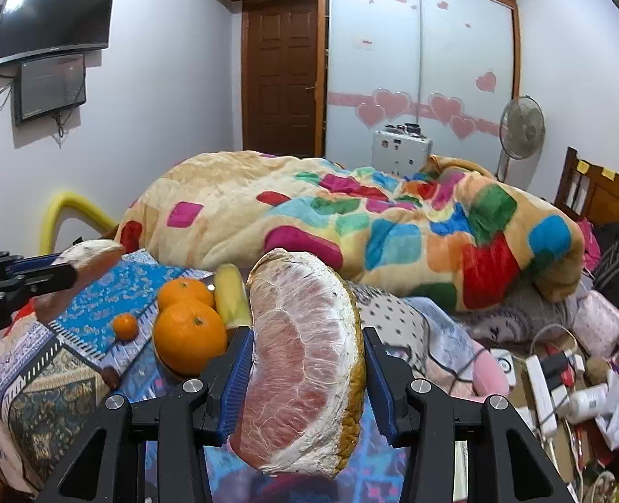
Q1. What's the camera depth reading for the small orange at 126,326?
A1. 9.8 in

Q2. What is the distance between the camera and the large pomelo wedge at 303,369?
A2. 3.8 in

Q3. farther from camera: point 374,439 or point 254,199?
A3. Point 254,199

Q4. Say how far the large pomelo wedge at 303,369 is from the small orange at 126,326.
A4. 10.2 in

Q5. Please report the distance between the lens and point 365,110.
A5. 70.9 in

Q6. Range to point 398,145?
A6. 60.7 in

